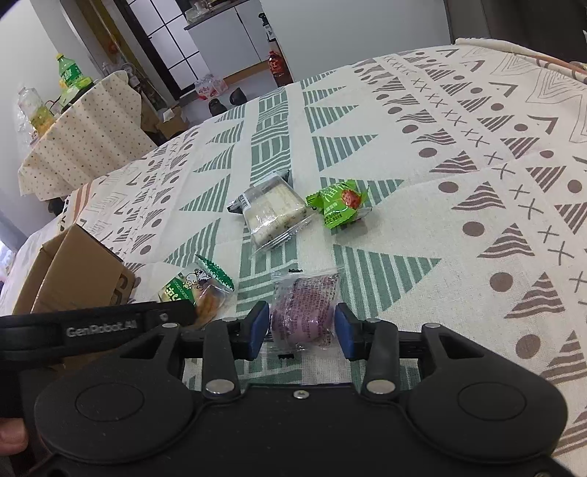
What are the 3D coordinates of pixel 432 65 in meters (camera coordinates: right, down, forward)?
(0.206, -0.276, 0.327)

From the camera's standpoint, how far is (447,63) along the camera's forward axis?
1.048 feet

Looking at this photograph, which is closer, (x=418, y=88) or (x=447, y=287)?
(x=447, y=287)

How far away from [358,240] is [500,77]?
332 millimetres

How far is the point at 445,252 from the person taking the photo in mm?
167

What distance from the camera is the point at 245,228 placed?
0.838ft

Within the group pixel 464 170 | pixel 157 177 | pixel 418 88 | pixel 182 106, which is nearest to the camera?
pixel 464 170

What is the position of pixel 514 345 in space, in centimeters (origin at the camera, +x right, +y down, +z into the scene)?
(12.0, 5.9, 11.0)

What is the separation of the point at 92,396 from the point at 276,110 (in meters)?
0.443

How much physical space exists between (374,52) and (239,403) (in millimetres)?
1568

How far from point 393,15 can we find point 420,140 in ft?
4.332

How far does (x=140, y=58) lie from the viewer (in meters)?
2.224

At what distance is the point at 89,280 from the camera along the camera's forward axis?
0.201m

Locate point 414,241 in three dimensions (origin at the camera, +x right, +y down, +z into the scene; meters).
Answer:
(0.080, 0.000, 0.182)

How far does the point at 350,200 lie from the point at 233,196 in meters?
0.154

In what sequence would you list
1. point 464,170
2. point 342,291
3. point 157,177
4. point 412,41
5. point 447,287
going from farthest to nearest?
point 412,41, point 157,177, point 464,170, point 342,291, point 447,287

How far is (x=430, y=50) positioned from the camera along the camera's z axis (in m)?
0.369

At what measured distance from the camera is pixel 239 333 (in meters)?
0.094

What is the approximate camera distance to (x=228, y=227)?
0.267 m

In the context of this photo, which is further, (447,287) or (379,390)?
(447,287)

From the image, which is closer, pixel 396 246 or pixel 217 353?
pixel 217 353

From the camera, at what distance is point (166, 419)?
4.2cm

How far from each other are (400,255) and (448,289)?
1.66 inches
